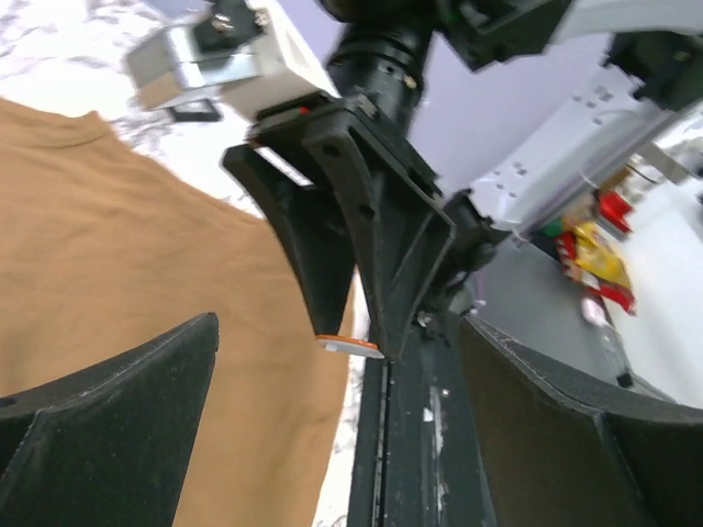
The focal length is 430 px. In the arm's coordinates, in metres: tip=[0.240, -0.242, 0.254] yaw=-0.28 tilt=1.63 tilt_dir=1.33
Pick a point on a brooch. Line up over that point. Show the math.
Brooch: pixel (352, 347)
Spot straight below the gripper: (168, 496)
Offset right in the image ≈ 0.044 m
Offset up in the image ≈ 0.040 m
Image right, in the arm's axes = (cos(yaw), sin(yaw)) = (cos(-0.28), sin(-0.28)) = (0.961, -0.276)
Image up, in the arm's axes = (-sin(yaw), cos(yaw)) = (0.276, 0.961)
Move = offset right × image right + offset up × image up = 0.044 × (0.961, -0.276) + 0.040 × (0.276, 0.961) = (0.053, 0.026) m
New position = tip + move = (0.240, -0.242) + (0.053, 0.026) = (0.293, -0.216) m
Distance to move = √(0.053² + 0.026²) = 0.059 m
Already lined up (within 0.02 m)? 0.059 ≥ 0.02, so no
